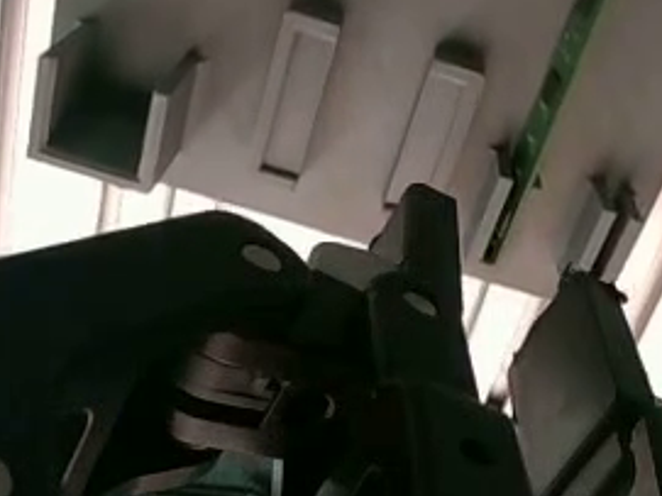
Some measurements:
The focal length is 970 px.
point <89, 74> camera depth (cm): 32.4
distance from camera to point <482, 174> (cm): 32.8
point <528, 79> depth (from camera) (cm): 31.4
